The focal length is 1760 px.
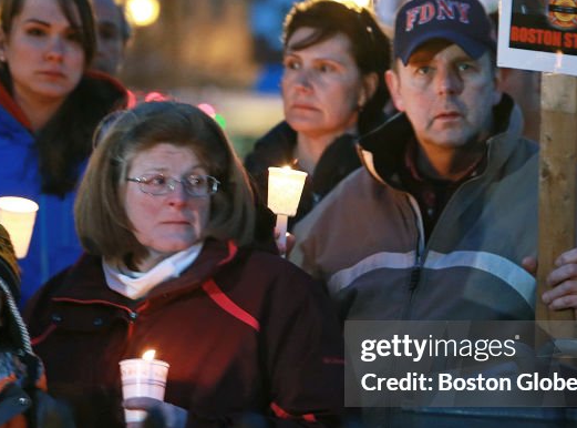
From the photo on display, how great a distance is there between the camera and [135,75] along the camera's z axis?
138 ft

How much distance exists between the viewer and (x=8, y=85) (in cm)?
625

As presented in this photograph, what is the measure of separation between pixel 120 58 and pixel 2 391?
334 centimetres

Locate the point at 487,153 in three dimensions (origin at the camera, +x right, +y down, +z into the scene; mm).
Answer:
(540, -163, 4778)

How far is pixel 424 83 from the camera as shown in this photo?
16.3ft

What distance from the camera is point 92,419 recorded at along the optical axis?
4.34m

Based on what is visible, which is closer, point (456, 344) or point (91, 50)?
point (456, 344)

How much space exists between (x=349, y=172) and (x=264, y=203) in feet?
2.71

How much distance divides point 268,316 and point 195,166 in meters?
0.47

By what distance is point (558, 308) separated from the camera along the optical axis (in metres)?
4.34

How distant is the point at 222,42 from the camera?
50.5m

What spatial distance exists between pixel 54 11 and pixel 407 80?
1.70 metres

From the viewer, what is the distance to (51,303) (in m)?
4.55

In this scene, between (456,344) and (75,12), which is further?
(75,12)

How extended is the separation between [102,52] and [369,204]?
2.58 metres

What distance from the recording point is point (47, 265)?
581 cm

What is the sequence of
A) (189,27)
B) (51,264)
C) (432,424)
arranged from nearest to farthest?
(432,424) → (51,264) → (189,27)

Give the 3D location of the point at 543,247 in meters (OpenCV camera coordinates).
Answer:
(0.64, 0.08, 4.42)

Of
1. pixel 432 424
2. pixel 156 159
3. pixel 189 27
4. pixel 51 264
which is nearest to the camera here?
pixel 432 424

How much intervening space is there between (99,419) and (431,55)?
56.2 inches

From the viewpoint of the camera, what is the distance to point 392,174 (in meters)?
4.90

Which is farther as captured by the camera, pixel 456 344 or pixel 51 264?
pixel 51 264

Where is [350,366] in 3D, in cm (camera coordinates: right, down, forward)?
(15, 38, 436)
